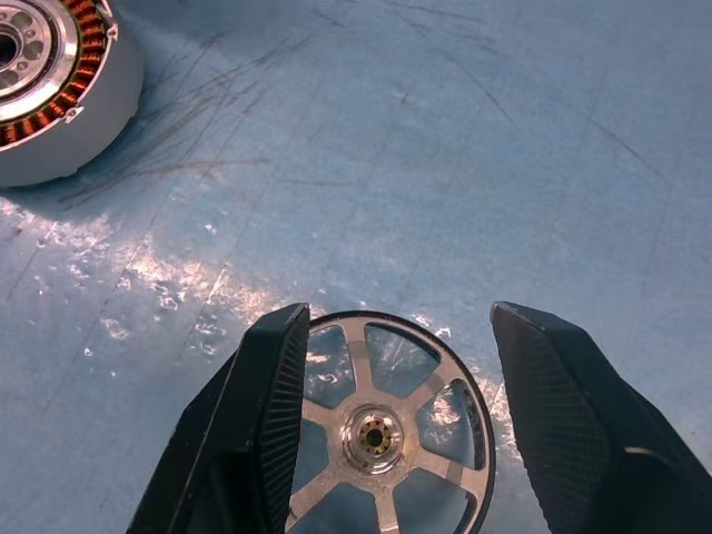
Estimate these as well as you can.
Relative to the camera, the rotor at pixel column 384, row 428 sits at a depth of 6 in.
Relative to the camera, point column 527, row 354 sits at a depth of 3 in.
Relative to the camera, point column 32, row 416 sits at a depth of 6 in.
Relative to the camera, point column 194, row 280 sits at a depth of 7 in.
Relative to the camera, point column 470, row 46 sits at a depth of 8 in.
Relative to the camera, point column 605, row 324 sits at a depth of 7 in.
